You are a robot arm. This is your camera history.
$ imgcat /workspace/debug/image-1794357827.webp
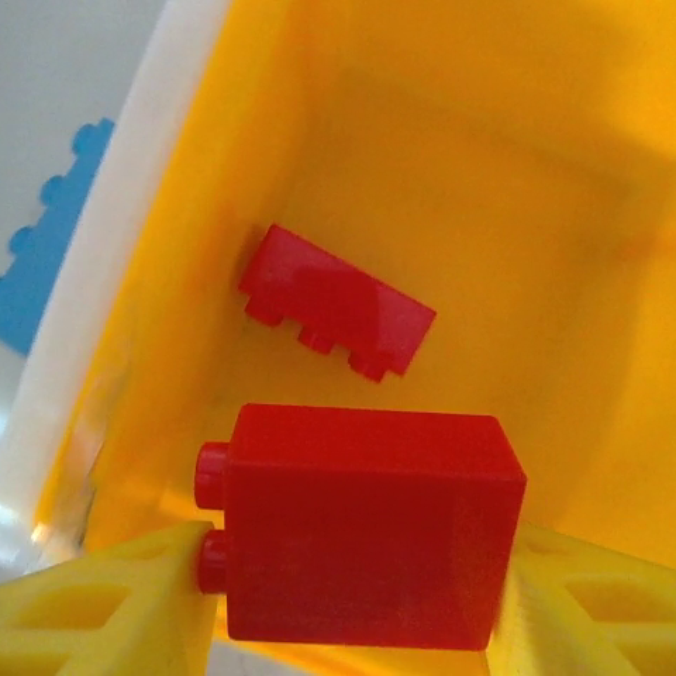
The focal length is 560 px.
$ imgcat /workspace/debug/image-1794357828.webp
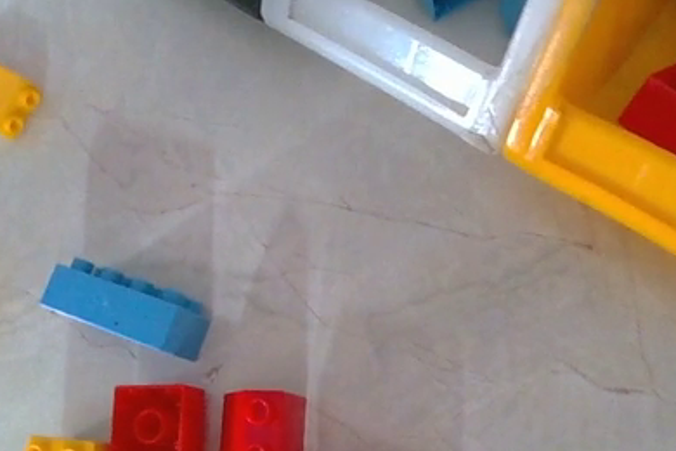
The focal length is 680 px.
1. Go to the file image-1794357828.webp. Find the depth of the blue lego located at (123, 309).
27.4 cm
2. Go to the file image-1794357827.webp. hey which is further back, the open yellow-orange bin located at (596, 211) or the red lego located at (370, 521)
the open yellow-orange bin
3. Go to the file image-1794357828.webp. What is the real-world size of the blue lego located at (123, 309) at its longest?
7.0 cm
